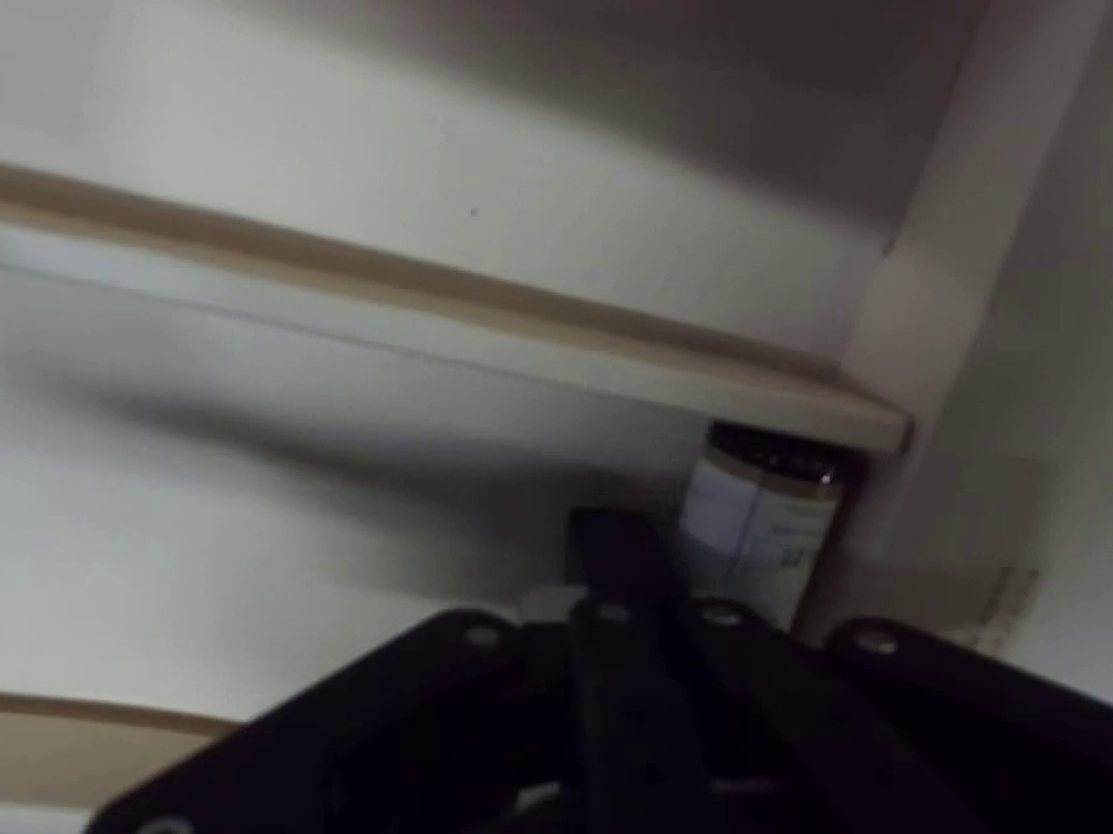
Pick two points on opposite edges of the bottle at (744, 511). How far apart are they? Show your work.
True size ≈ 2.4 cm
Opposite edges: (688, 489), (823, 543)
Apparent size = √((823 − 688)² + (543 − 489)²) = 145 px
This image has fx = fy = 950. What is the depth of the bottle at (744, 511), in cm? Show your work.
Depth = focal length × true size / apparent size = 950 × 2.4 / 145 = 15.7 cm
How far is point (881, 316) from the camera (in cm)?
16.7
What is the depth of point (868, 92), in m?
0.159
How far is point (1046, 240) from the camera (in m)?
0.144
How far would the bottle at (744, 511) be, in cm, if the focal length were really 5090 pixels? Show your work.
Depth = focal length × true size / apparent size = 5090 × 2.4 / 145 = 84.2 cm
